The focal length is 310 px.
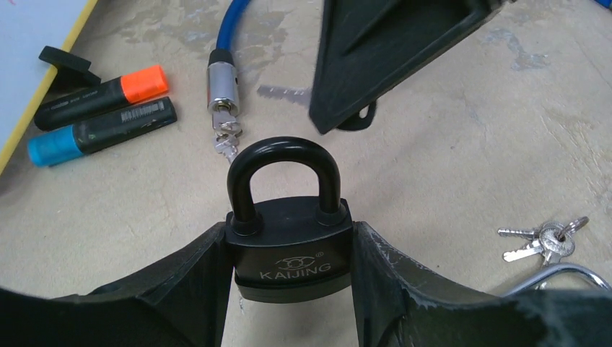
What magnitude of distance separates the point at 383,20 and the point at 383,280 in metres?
0.09

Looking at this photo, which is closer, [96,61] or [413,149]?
[413,149]

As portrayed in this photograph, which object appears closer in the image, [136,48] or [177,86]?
[177,86]

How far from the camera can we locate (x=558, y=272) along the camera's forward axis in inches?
7.16

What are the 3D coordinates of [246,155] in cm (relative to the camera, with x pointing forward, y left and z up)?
(10.5, 2.2, 0.7)

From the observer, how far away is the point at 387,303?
8.2cm

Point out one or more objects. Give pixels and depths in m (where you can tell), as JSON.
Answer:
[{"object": "blade", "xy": [285, 92], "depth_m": 0.261}, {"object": "black KAIJING padlock", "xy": [289, 253], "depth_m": 0.121}, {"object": "blue cable lock", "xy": [222, 83]}]

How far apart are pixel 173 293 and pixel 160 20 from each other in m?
0.32

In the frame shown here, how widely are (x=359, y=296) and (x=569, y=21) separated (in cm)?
33.5

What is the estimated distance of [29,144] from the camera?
0.23 meters

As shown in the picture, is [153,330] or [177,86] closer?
[153,330]

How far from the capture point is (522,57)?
26.9cm

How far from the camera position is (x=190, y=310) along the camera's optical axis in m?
0.09

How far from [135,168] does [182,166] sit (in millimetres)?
36

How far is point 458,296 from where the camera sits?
6.3 cm

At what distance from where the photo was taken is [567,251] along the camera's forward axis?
0.624 ft

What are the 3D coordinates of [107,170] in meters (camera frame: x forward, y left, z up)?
(0.233, 0.154, 0.004)

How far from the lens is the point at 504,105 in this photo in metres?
0.25
